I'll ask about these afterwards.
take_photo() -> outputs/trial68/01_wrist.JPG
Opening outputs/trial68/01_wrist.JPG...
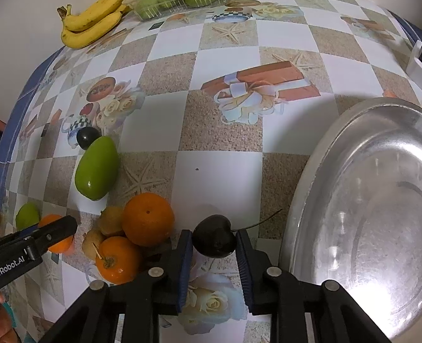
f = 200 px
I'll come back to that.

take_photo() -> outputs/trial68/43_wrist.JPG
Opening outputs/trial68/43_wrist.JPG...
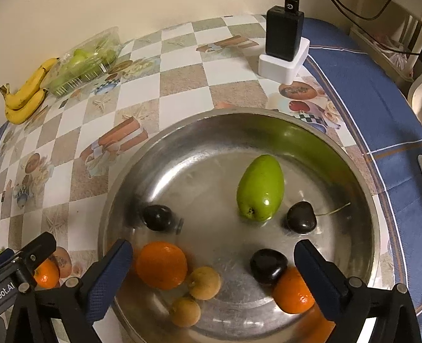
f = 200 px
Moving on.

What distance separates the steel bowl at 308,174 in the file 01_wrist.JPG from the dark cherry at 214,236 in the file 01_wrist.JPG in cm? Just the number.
7
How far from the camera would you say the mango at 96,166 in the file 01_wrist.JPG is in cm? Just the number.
14
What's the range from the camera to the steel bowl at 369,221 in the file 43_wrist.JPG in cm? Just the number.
12
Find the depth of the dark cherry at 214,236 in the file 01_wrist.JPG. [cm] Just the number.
11
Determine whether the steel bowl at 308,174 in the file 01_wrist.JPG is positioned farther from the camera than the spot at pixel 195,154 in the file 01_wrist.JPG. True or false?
False.
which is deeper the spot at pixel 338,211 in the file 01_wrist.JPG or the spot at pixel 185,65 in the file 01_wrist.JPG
spot at pixel 185,65 in the file 01_wrist.JPG
